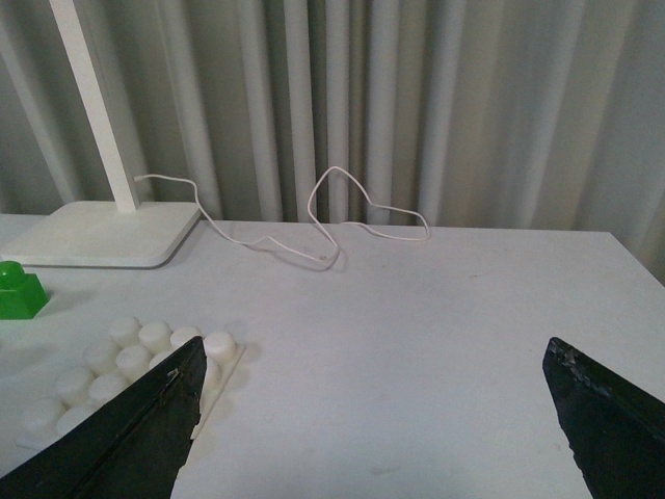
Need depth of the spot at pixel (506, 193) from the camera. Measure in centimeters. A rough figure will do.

61 centimeters

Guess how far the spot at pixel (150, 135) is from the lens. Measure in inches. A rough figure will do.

24 inches

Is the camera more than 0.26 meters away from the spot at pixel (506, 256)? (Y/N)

Y

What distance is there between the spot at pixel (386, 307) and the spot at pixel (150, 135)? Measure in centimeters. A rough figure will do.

44 centimeters

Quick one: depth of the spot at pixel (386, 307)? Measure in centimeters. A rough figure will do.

43 centimeters

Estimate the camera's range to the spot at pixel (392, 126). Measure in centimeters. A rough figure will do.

54 centimeters

